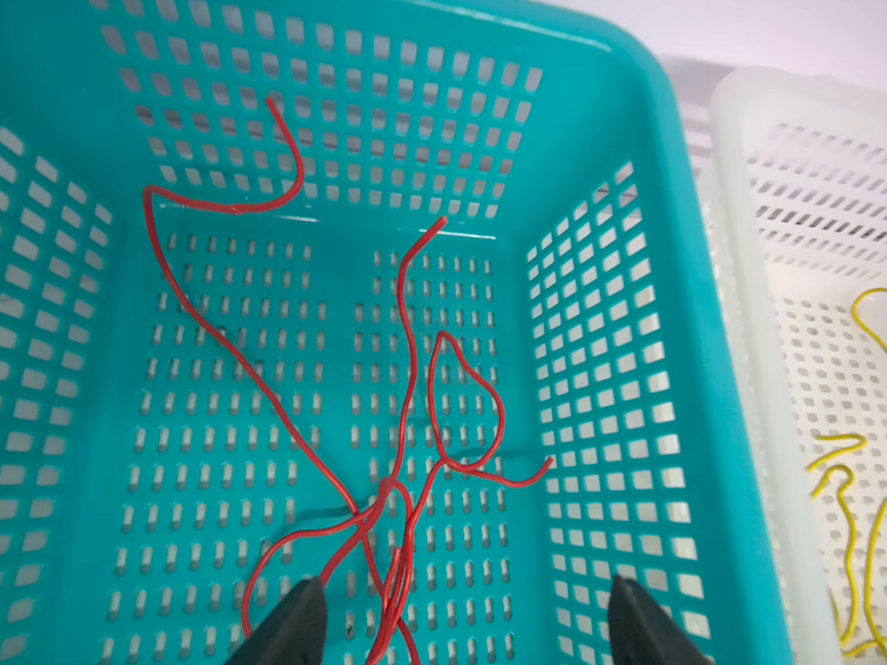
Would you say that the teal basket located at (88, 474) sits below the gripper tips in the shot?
no
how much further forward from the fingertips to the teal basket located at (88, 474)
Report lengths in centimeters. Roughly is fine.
8
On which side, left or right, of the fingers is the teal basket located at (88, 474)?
left
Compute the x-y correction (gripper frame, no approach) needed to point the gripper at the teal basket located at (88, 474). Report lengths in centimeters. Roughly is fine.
left by 15; down by 3
